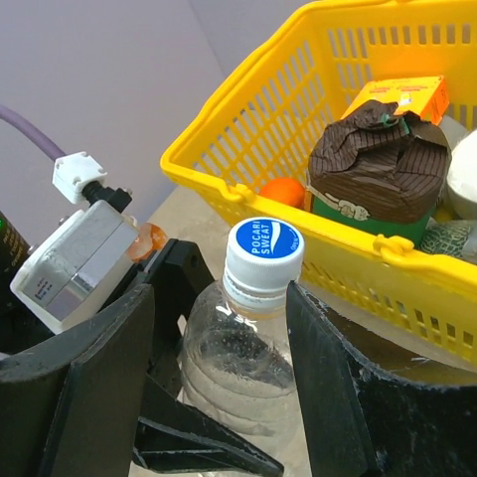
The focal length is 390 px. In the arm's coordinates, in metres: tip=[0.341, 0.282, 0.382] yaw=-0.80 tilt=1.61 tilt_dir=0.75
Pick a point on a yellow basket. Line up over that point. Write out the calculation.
Yellow basket: at (254, 134)
Where the gripper would land: (247, 325)
Error right in the picture ~ -0.036 m
Error up in the picture ~ 0.381 m
Picture right, in the arm's axes = (cos(yaw), sin(yaw)) = (cos(-0.80), sin(-0.80)) = (0.697, -0.717)
Picture up, in the arm's axes = (-sin(yaw), cos(yaw)) = (0.717, 0.697)
Move = error right * picture right + error up * picture up = -0.036 * (0.697, -0.717) + 0.381 * (0.717, 0.697) = (0.248, 0.291) m
Goal = tip + move = (0.341, 0.282) + (0.248, 0.291) = (0.589, 0.573) m
Length of the move = sqrt(0.248**2 + 0.291**2) = 0.382 m
Lined up already (within 0.02 m)? 0.382 >= 0.02, so no
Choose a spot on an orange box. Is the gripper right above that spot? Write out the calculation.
Orange box: at (424, 96)
Where the gripper would land: (247, 325)
Error right in the picture ~ 0.169 m
Error up in the picture ~ 0.346 m
Picture right, in the arm's axes = (cos(yaw), sin(yaw)) = (cos(-0.80), sin(-0.80)) = (0.697, -0.717)
Picture up, in the arm's axes = (-sin(yaw), cos(yaw)) = (0.717, 0.697)
Move = error right * picture right + error up * picture up = 0.169 * (0.697, -0.717) + 0.346 * (0.717, 0.697) = (0.366, 0.120) m
Goal = tip + move = (0.341, 0.282) + (0.366, 0.120) = (0.707, 0.402) m
Length of the move = sqrt(0.366**2 + 0.120**2) = 0.385 m
Lined up (within 0.02 m)? 0.385 >= 0.02, so no
